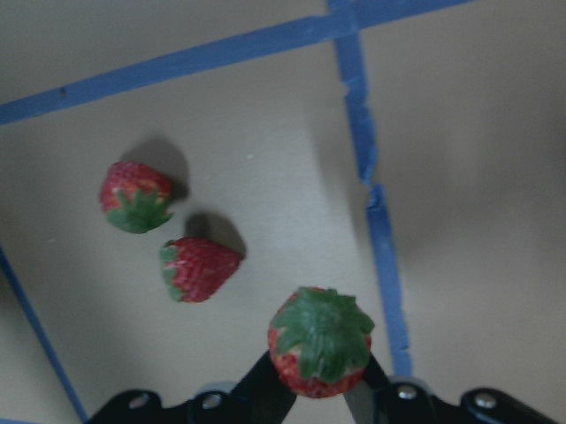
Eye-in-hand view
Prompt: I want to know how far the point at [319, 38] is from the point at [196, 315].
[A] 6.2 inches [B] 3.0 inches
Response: A

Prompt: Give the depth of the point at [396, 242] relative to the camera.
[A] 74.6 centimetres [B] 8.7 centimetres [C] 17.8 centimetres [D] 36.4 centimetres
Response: C

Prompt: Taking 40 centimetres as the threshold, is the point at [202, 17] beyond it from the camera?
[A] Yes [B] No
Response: B

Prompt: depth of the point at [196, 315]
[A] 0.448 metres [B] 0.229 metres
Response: B

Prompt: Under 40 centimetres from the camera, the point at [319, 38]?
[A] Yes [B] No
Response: A

